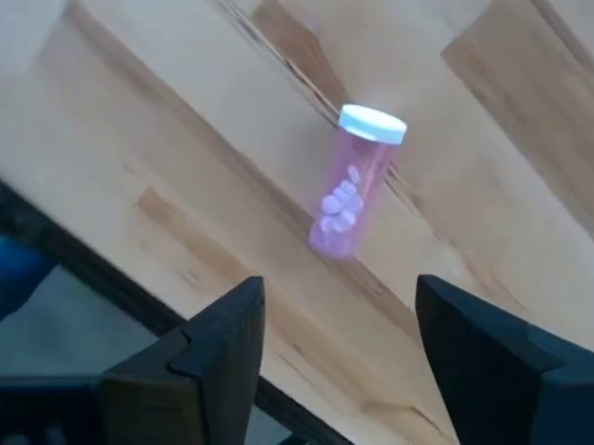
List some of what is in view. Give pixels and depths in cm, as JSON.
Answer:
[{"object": "pink bottle", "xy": [347, 187], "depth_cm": 17.9}]

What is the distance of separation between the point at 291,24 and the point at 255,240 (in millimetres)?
97

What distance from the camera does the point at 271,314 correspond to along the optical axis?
8.47 inches

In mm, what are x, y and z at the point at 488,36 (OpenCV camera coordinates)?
(74, -72, 152)

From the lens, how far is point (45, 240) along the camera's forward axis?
20.4 centimetres

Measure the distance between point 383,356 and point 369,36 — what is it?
163mm

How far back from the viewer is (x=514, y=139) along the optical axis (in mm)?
168

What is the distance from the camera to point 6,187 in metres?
0.20

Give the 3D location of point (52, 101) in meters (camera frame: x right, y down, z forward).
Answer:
(-0.107, -0.053, 0.176)

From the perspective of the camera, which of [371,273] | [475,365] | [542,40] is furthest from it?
[371,273]

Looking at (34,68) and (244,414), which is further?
(34,68)

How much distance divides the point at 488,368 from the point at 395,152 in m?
0.12

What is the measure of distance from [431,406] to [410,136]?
16.3cm

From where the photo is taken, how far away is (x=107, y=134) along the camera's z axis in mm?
180

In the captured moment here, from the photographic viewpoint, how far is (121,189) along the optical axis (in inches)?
7.52

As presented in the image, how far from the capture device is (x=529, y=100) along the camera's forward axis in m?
0.16

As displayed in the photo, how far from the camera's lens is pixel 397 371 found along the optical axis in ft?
0.74
